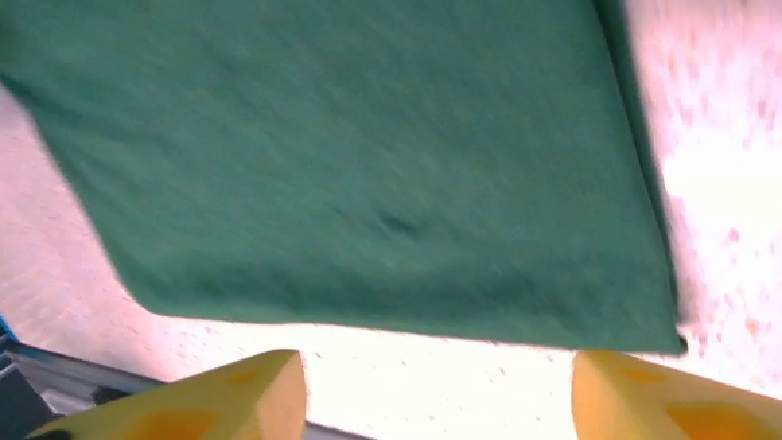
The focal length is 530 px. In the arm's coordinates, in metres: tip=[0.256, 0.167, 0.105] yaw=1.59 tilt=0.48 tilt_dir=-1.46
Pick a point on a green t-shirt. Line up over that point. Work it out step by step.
Green t-shirt: pixel (349, 80)
Spot straight below the gripper: (570, 163)
Gap right in the picture ≈ -0.083 m
Gap up in the picture ≈ 0.015 m
Picture right, in the arm's axes = (cos(yaw), sin(yaw)) = (cos(1.59), sin(1.59)) = (-0.019, 1.000)
Picture up, in the arm's axes = (-sin(yaw), cos(yaw)) = (-1.000, -0.019)
Move = gap right * picture right + gap up * picture up = -0.083 * (-0.019, 1.000) + 0.015 * (-1.000, -0.019) = (-0.013, -0.083) m
Target = tip + move = (0.256, 0.167) + (-0.013, -0.083) = (0.243, 0.084) m
Length of the move = sqrt((-0.013)^2 + (-0.083)^2) = 0.084 m
Already lined up (within 0.02 m)? 0.084 >= 0.02, so no
